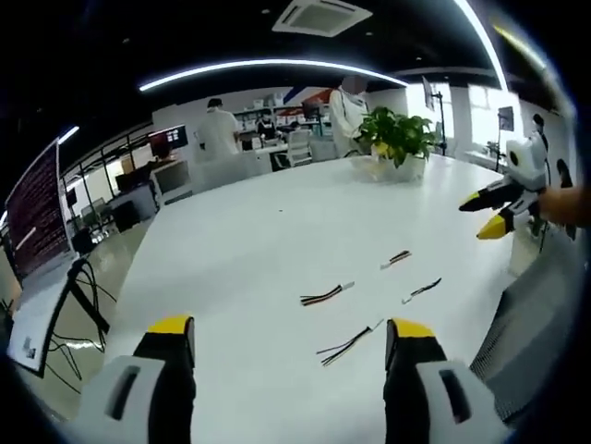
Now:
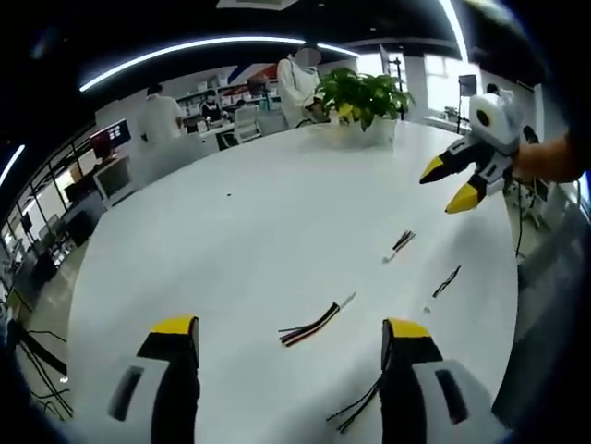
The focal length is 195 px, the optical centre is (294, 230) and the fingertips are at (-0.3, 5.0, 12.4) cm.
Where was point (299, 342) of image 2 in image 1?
[312, 304]
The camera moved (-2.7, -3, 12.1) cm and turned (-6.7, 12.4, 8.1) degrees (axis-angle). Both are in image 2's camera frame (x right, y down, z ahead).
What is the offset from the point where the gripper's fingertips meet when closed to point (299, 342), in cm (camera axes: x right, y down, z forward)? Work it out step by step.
In image 1: (312, 304)
Lens distortion: too large to triangulate
Depth ≈ 16.2 cm
Right of the camera ≈ 0.5 cm
Down from the camera ≈ 10.6 cm
From the fingertips = (right, down, depth) - fingertips = (0.5, 10.6, 16.2) - (-0.3, 5.0, 12.4) = (0.8, 5.6, 3.8) cm
Would the fingertips close on that exact spot? no
